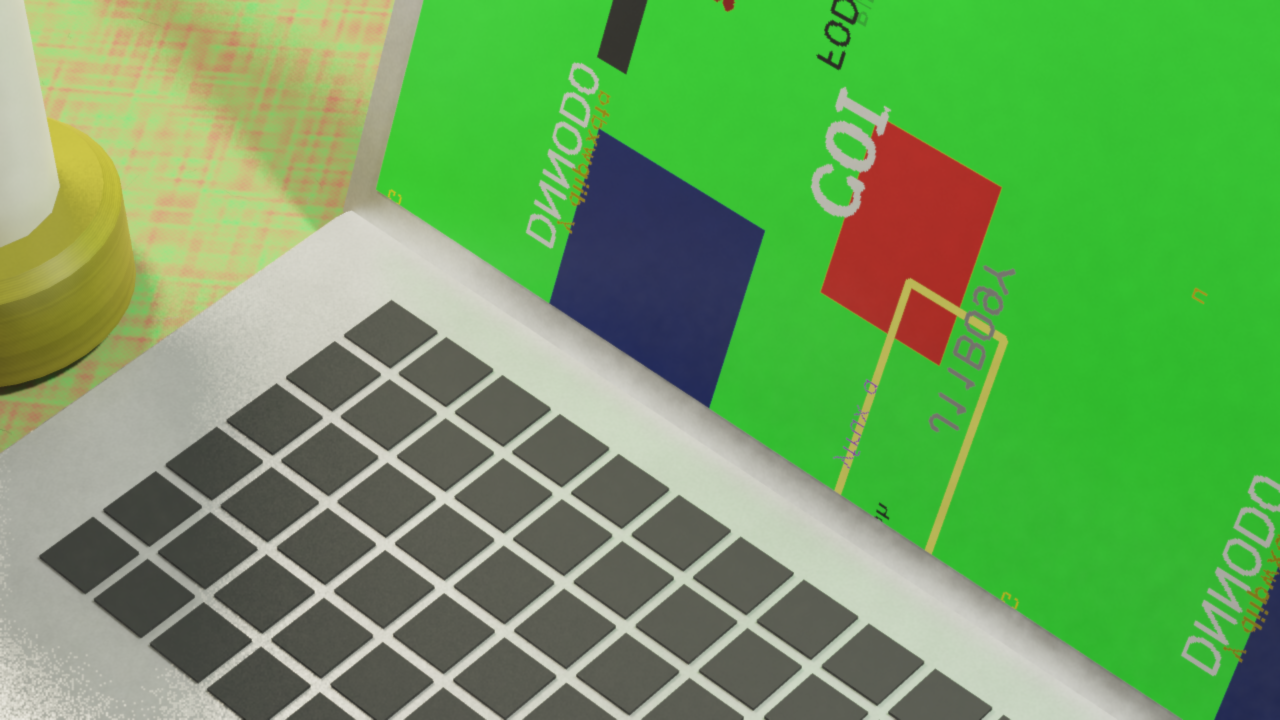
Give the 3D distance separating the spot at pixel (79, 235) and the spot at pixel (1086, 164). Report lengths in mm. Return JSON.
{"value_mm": 250}
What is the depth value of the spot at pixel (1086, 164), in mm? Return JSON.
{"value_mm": 688}
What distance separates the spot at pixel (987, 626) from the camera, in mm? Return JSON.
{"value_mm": 730}
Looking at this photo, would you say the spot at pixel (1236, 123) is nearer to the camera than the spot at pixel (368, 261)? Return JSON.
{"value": true}
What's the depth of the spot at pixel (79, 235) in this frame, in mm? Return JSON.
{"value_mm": 791}
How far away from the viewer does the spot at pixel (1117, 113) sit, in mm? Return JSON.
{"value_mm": 680}
